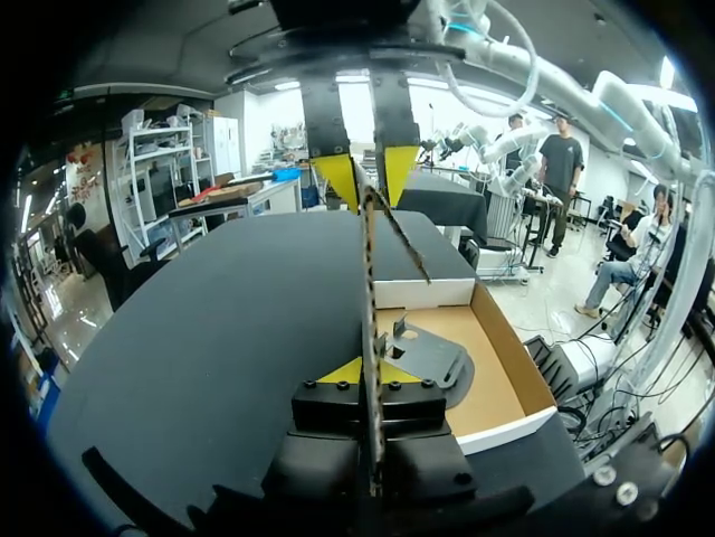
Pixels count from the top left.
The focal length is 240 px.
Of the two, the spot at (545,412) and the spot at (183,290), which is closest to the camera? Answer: the spot at (545,412)
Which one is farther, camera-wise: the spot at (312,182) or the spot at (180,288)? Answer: the spot at (312,182)
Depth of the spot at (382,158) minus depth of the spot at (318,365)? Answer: approx. -10.8 cm
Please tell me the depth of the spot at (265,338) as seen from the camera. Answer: approx. 25.6 cm
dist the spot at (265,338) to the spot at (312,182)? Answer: approx. 411.7 cm
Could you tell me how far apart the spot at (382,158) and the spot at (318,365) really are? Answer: approx. 19.8 cm
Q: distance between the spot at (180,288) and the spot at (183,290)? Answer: approx. 1.9 cm
